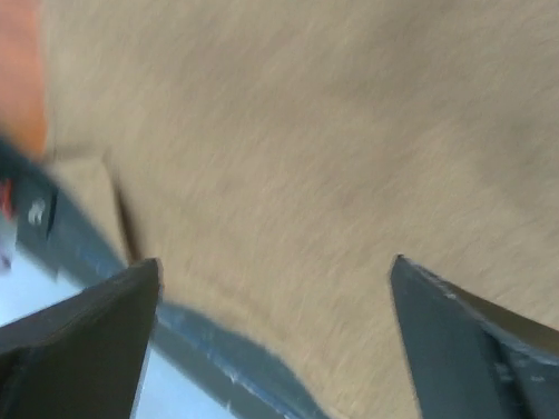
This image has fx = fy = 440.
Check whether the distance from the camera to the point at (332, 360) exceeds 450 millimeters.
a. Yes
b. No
b
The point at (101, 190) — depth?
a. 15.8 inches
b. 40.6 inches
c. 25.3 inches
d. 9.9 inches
a
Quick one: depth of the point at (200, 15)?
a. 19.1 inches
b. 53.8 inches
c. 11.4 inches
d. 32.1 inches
c
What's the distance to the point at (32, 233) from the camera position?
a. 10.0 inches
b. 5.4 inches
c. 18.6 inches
c
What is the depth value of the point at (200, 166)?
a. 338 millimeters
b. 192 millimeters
a
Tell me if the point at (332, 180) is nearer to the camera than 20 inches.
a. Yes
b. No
a
